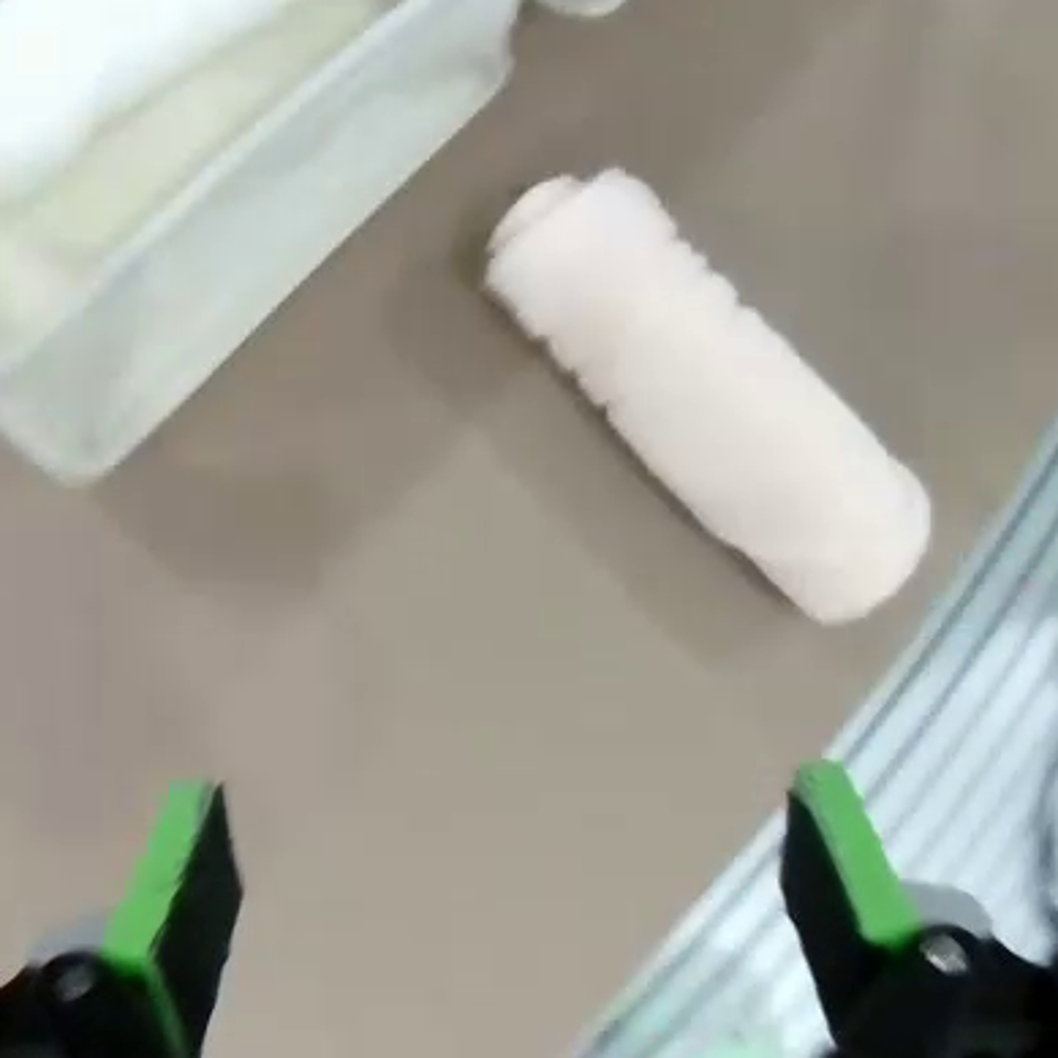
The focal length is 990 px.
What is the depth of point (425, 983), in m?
0.379
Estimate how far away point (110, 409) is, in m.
0.344
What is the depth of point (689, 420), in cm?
37.2
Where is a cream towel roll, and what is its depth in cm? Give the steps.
Pixel: (703, 387)
Edges: (526, 194), (891, 593)
Size in the image = sqrt((891 - 526)**2 + (593 - 194)**2) = 541 px
Physical size ~ 21.3 cm
Depth = focal length * physical size / size in the image = 990 * 21.3 / 541 = 39.0 cm
